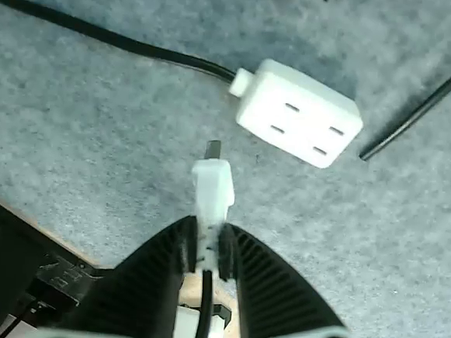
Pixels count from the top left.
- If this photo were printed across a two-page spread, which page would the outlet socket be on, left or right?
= right
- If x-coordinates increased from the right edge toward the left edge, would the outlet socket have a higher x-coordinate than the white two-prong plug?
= no
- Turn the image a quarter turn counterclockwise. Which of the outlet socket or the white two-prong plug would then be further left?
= the outlet socket
